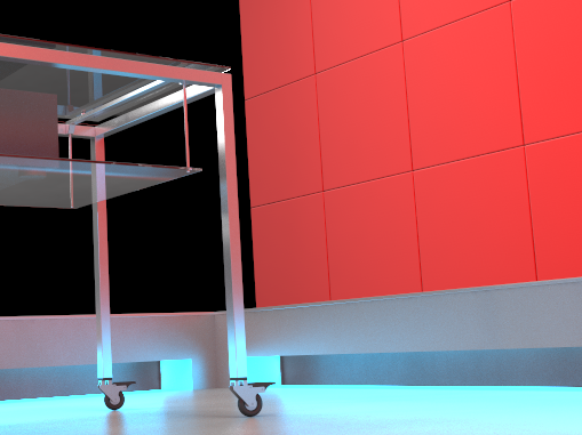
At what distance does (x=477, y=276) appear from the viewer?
3.59 m

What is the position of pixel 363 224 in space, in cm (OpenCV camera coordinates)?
(28, 3, 403)

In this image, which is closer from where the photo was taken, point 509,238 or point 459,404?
point 459,404

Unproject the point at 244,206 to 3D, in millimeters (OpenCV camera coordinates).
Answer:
(-212, -52, 4569)

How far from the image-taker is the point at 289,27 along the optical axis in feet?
14.5

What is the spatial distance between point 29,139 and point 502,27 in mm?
2109

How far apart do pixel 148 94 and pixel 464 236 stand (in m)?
1.76

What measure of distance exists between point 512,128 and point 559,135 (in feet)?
0.61

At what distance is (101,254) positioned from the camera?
2372 millimetres

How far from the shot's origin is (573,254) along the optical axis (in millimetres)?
3301

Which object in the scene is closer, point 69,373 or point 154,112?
point 154,112

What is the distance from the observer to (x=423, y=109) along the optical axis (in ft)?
12.5

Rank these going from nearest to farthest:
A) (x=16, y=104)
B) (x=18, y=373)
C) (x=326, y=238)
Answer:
(x=16, y=104) < (x=18, y=373) < (x=326, y=238)

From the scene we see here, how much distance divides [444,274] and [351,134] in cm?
73

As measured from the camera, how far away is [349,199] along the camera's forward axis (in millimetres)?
4095

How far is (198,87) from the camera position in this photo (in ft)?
6.79

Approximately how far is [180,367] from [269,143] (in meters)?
1.42

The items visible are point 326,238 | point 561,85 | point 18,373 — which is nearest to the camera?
point 18,373

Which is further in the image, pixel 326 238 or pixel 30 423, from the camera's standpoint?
pixel 326 238

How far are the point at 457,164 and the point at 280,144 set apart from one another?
1.01 metres

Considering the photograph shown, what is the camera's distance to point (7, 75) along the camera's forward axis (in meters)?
1.95

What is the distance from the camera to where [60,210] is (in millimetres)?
3973

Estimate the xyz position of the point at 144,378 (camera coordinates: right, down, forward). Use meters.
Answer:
(-0.50, 0.55, 3.43)
